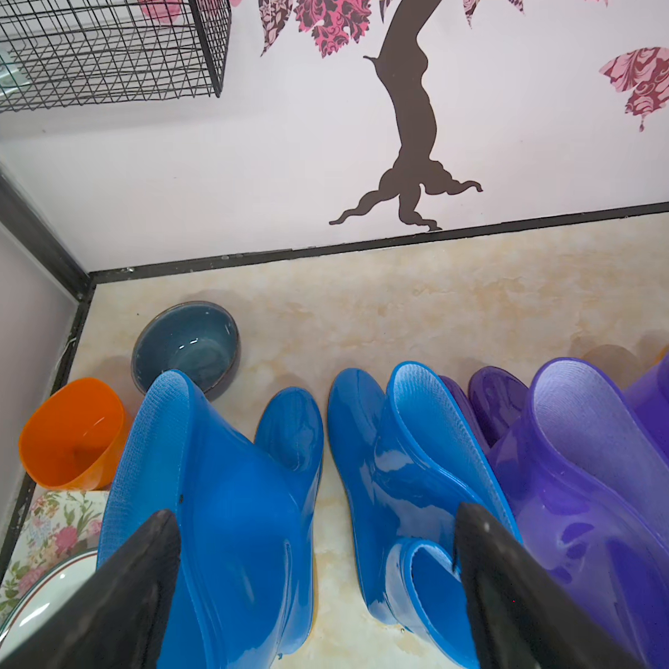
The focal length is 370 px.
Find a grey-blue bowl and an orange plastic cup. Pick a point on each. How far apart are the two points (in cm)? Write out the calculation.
Grey-blue bowl: at (189, 340), depth ~ 53.4 cm
Orange plastic cup: at (74, 435), depth ~ 48.6 cm
Difference in the image plane ~ 17.6 cm
Depth difference = 53.4 - 48.6 = 4.8 cm
Straight-line distance = sqrt(difference in the image plane**2 + depth difference**2) = sqrt(17.6**2 + 4.8**2) = 18.2 cm
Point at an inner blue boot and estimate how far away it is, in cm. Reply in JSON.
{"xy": [237, 489], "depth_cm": 25.3}
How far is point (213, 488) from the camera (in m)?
0.22
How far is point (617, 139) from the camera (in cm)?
57.1
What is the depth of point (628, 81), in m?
0.51
